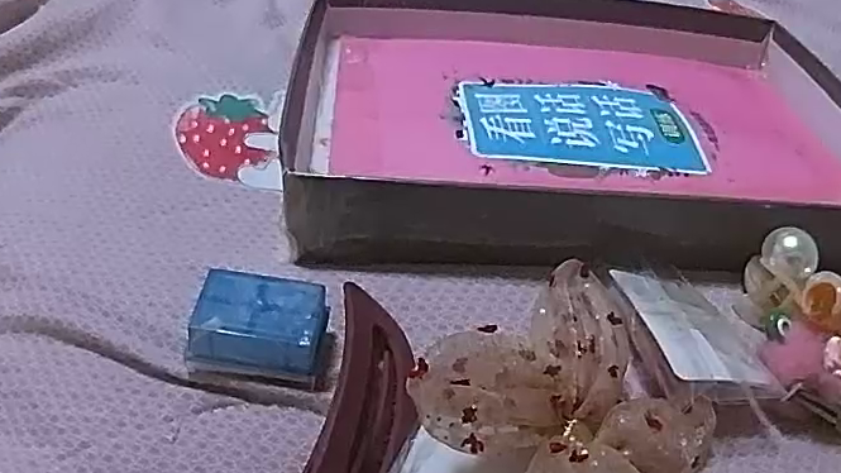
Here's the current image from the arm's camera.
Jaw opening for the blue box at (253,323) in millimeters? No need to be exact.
Around 44 mm across.

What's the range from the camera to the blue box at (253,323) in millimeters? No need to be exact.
243 mm from the camera.

